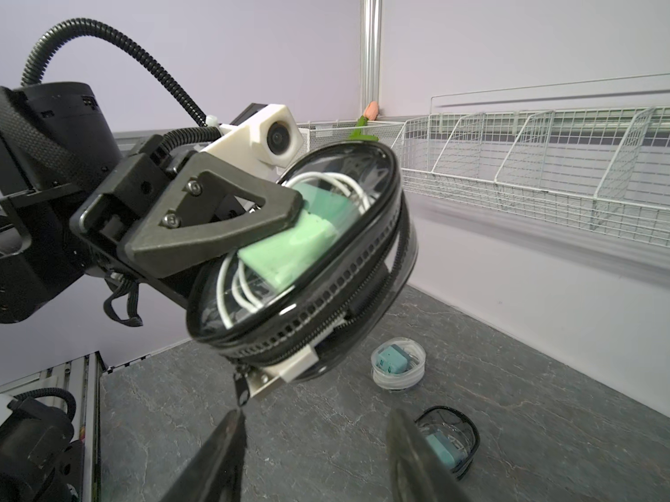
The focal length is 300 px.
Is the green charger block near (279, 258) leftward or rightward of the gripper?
The green charger block near (279, 258)? left.

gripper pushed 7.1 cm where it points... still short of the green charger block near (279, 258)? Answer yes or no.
no

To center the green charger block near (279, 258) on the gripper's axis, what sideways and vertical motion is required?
Move the gripper 1.3 cm left and 3.8 cm up.

